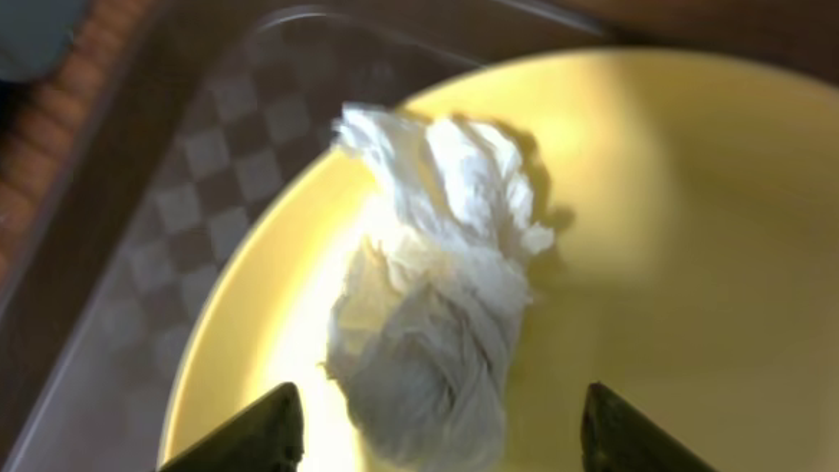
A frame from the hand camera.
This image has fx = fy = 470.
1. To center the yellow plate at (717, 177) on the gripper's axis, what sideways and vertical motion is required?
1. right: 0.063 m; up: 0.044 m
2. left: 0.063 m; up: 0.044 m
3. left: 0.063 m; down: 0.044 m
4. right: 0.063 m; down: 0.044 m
1
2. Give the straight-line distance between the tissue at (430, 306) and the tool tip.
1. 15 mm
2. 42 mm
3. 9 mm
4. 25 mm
4
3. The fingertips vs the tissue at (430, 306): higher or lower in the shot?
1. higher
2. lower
2
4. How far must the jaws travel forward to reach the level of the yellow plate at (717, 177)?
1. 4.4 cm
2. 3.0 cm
2
